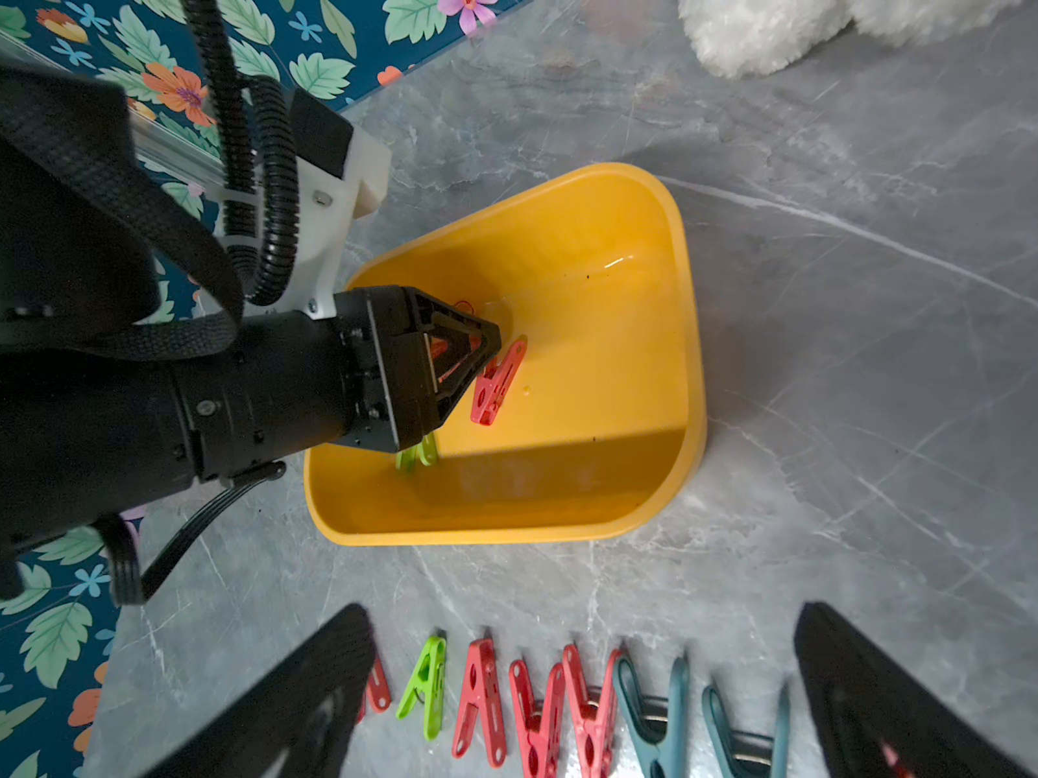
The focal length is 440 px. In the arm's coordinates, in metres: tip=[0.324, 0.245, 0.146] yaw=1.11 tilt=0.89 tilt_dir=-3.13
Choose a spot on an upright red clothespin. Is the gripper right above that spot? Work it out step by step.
Upright red clothespin: pixel (497, 380)
Going straight down, the gripper lands at: (712, 572)
Error right in the image ≈ -0.103 m
Error up in the image ≈ 0.094 m
Image right, in the arm's axes = (cos(yaw), sin(yaw)) = (cos(1.11), sin(1.11)) = (0.445, 0.896)
Image up, in the arm's axes = (-sin(yaw), cos(yaw)) = (-0.896, 0.445)
Move = error right × image right + error up × image up = -0.103 × (0.445, 0.896) + 0.094 × (-0.896, 0.445) = (-0.130, -0.050) m
Target = tip + move = (0.324, 0.245) + (-0.130, -0.050) = (0.194, 0.195) m
Length of the move = √((-0.130)² + (-0.050)²) = 0.139 m
Lined up (within 0.02 m)? 0.139 ≥ 0.02, so no
